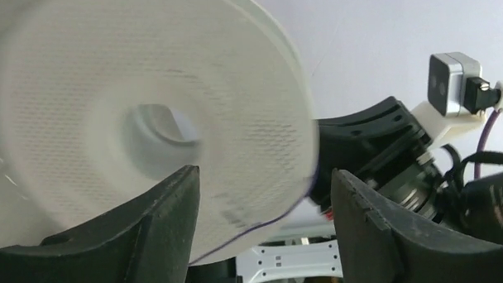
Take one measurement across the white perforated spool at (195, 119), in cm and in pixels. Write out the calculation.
Real size ≈ 19.7 cm
Opposite edges: (0, 67), (316, 152)
Size in the image = √((316 − 0)² + (152 − 67)²) = 327 px
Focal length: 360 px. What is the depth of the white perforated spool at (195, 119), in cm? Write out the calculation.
Distance = focal length × real size / size in the image = 360 × 19.7 / 327 = 21.7 cm
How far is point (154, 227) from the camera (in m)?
0.09
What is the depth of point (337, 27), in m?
0.69
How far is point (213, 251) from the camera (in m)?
0.25
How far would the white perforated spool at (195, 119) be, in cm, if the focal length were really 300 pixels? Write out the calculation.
Distance = focal length × real size / size in the image = 300 × 19.7 / 327 = 18.1 cm
